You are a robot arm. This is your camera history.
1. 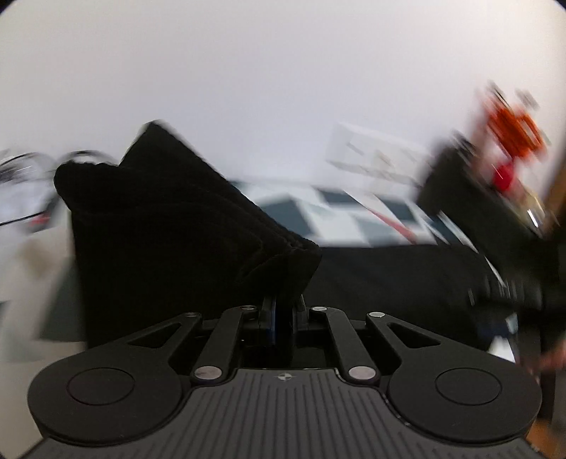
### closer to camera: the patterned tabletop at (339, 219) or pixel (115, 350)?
pixel (115, 350)

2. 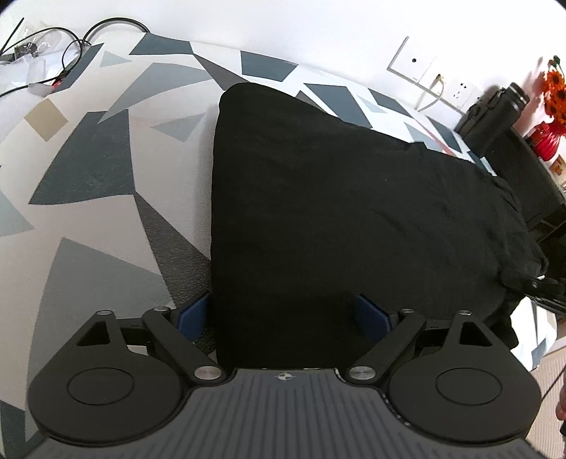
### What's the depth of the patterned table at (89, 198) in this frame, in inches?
6.7 inches

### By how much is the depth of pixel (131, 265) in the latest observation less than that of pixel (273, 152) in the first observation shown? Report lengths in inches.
14.9 inches

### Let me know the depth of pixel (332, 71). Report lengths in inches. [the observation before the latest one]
17.7 inches

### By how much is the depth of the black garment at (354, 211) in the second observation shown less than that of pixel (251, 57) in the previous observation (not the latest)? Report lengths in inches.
7.5 inches

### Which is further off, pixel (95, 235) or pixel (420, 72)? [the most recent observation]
pixel (420, 72)

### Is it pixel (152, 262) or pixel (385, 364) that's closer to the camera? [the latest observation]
pixel (385, 364)

